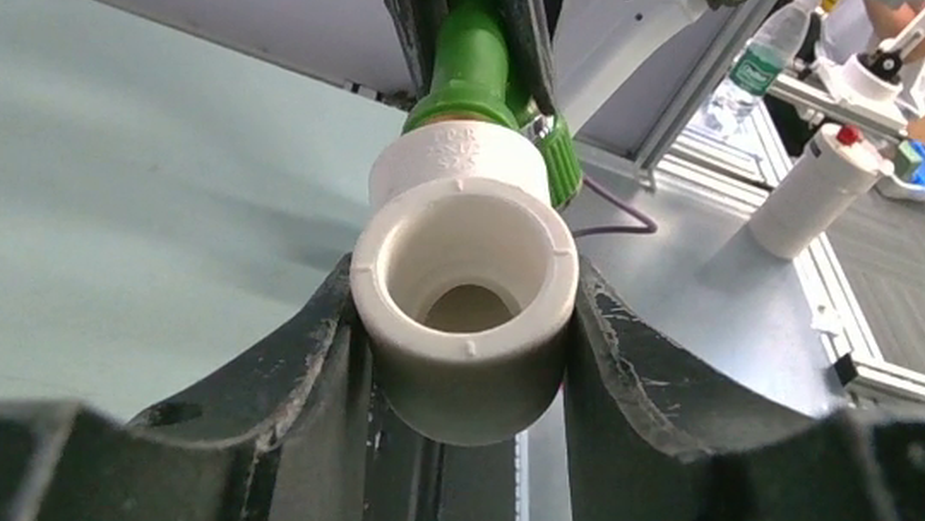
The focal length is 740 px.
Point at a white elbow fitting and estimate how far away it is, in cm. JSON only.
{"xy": [465, 257], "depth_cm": 13.0}
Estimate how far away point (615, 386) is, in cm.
8.3
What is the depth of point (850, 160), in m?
0.834
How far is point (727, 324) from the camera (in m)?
0.790
